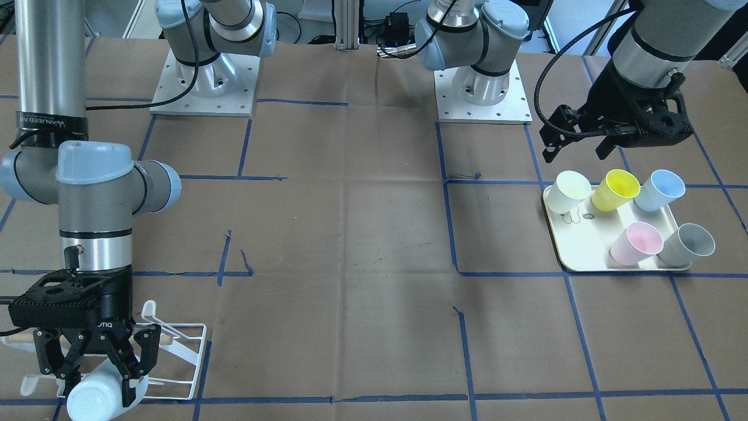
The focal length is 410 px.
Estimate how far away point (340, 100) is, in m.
1.099
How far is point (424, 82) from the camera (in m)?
1.139
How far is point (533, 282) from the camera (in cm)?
86.4
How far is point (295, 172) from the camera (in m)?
0.976
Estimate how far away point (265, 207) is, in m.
0.928
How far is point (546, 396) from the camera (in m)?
0.754
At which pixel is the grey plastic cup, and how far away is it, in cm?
(689, 241), 88.1 cm
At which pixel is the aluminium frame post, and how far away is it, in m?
(346, 11), 1.088 m
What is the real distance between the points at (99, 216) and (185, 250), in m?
0.409
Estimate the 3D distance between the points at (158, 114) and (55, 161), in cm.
52.5
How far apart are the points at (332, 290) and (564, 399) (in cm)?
48.4
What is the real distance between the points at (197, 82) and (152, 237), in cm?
42.3
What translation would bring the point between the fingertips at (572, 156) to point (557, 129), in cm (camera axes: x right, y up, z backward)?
-6.2, 2.5, 8.4
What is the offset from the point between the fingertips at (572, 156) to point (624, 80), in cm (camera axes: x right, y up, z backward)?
-1.4, 6.9, 15.8
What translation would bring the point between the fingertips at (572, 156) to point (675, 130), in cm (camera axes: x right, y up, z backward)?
2.9, 0.5, 18.1
